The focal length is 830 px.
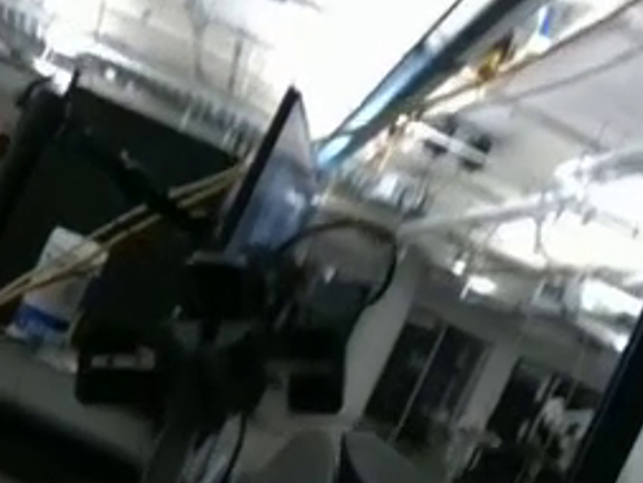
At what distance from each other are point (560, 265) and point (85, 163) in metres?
3.479

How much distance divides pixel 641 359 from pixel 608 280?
3.660 metres

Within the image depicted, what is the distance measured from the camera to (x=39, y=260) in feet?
3.507

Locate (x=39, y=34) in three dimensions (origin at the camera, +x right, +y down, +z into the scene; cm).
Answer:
(-142.3, -103.5, 414.7)

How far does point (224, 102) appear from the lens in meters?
4.244

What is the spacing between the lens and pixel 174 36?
4199mm

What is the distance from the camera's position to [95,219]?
1071 millimetres

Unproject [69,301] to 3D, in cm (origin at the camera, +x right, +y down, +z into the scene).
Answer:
(-33.5, 7.9, 107.1)

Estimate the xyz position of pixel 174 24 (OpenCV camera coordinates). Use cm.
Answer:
(-74.6, -107.8, 418.9)

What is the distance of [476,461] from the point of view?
4062 mm

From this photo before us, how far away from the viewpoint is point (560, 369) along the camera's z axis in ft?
13.564

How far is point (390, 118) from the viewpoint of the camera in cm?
410.5

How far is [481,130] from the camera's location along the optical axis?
13.544ft

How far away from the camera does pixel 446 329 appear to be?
4.127 m

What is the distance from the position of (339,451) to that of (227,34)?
4.279 m
